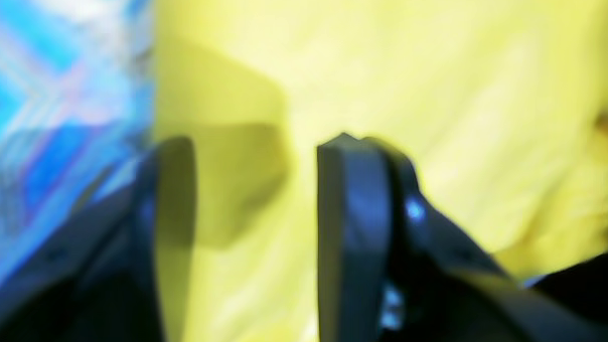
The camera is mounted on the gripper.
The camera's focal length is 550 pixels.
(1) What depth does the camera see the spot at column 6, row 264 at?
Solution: 122 millimeters
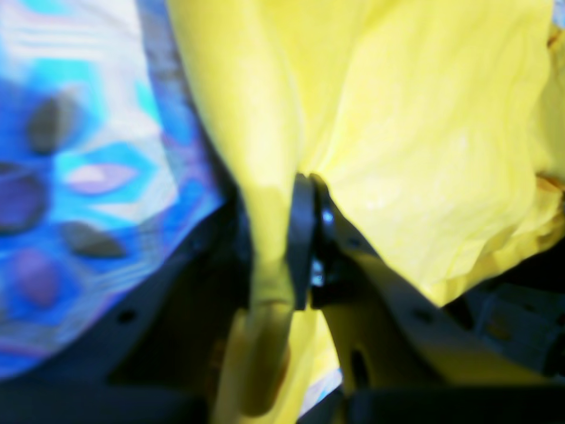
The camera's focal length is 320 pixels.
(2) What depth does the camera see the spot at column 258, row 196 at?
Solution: 94 millimeters
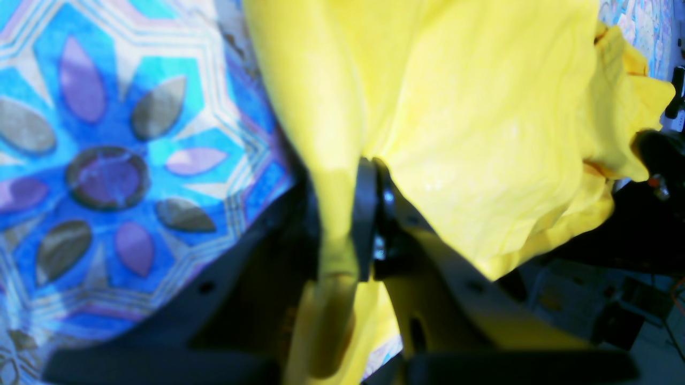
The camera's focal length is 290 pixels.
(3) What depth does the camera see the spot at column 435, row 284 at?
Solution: 69 millimeters
